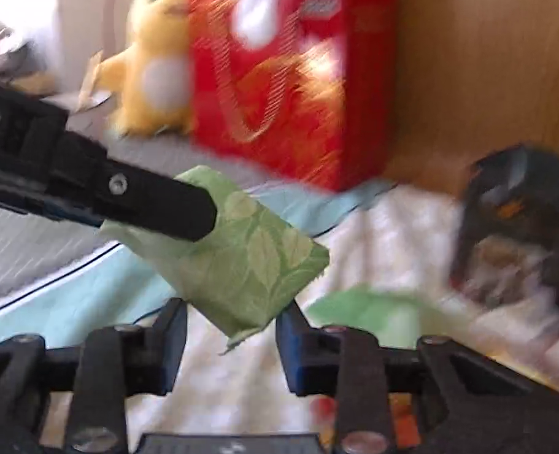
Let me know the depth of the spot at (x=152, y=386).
0.091 m

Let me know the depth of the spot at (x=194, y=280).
0.136 m

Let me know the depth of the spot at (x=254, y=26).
0.367 m

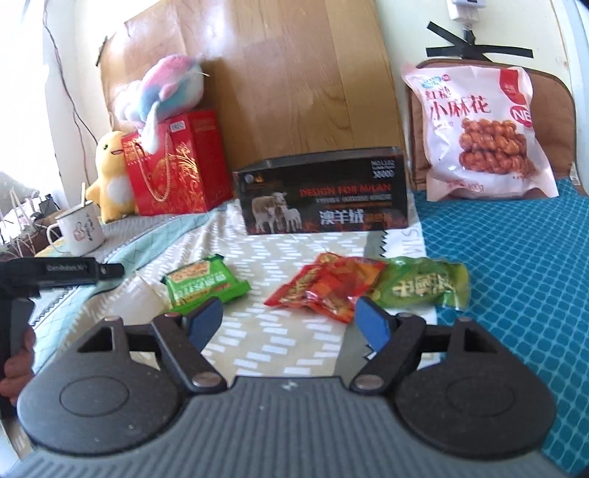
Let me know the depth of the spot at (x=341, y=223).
0.310 m

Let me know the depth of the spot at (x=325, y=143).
0.495 m

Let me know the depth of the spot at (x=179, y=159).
0.479 m

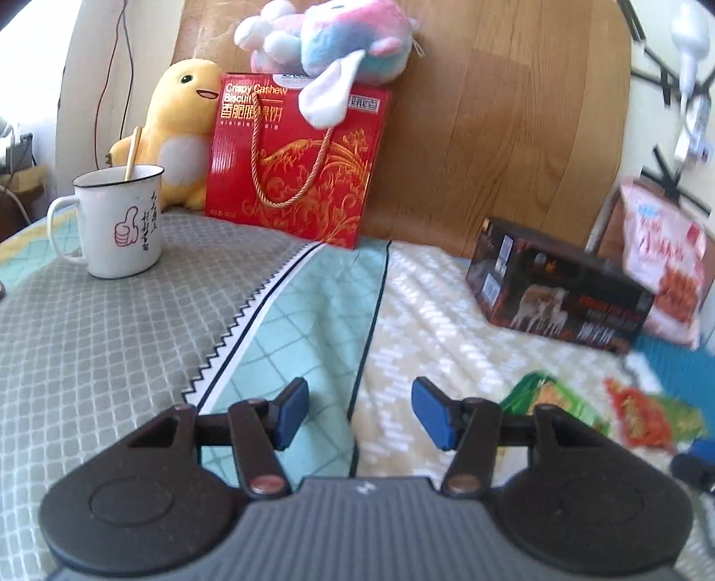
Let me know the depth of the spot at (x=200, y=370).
0.165 m

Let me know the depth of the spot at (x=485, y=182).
0.441 m

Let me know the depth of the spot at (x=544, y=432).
0.076 m

